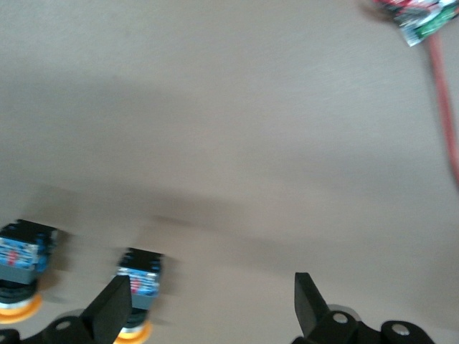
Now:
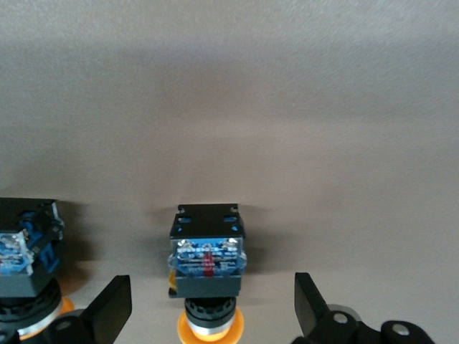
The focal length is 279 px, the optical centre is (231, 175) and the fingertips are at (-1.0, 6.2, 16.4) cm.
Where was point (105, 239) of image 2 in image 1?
[78, 258]
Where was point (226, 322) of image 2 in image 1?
[137, 326]
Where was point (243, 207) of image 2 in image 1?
[166, 257]
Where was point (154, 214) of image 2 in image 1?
[112, 249]
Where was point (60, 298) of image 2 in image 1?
[35, 291]
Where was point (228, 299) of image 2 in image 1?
[144, 311]
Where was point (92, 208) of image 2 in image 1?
[76, 238]
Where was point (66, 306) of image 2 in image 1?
[37, 297]
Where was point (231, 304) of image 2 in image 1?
[145, 315]
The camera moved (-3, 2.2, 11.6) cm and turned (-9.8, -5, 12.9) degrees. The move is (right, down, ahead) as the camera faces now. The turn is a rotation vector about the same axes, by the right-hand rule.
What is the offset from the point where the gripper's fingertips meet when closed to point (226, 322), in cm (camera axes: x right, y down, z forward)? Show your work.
Same point in image 1: (137, 326)
Lens distortion: small
With the camera's turn undone = (137, 326) rotated by (9.8, 5, -12.9) degrees = (197, 280)
Shift in y = 280 - 322 = -42 px
Pixels from centre = 280 - 175 = 105 px
Depth = (focal length * move down - pixels from centre * move ahead) / shift = (279 * 2.2 - 105 * 11.6) / (-42) = (613.8 - 1218) / (-42) = -604.2 / (-42) = 14.4 cm
Right of the camera = (x - centre x) * depth / focal length = (226 - 231) * 14.4 / 279 = -0.3 cm
Down from the camera = (y - centre y) * depth / focal length = (322 - 175) * 14.4 / 279 = 7.6 cm
Offset = (right, down, depth) - fingertips = (-0.3, 7.6, 14.4) - (-1.0, 6.2, 16.4) = (0.7, 1.4, -2.0) cm
Between the fingers? maybe
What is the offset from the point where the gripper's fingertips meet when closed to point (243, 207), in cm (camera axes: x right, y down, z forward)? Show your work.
Same point in image 1: (166, 257)
Lens distortion: small
With the camera's turn undone = (166, 257) rotated by (9.8, 5, -12.9) degrees = (207, 216)
Shift in x = 207 - 243 = -36 px
Pixels from centre = 207 - 231 = -24 px
Depth = (focal length * move right - pixels from centre * move ahead) / shift = (279 * (-3) - (-24) * 11.6) / (-36) = (-837 - (-278.4)) / (-36) = -558.6 / (-36) = 15.5 cm
Right of the camera = (x - centre x) * depth / focal length = (243 - 231) * 15.5 / 279 = 0.7 cm
Down from the camera = (y - centre y) * depth / focal length = (207 - 175) * 15.5 / 279 = 1.8 cm
Offset = (right, down, depth) - fingertips = (0.7, 1.8, 15.5) - (-1.0, 6.2, 16.4) = (1.7, -4.4, -0.9) cm
Between the fingers? no
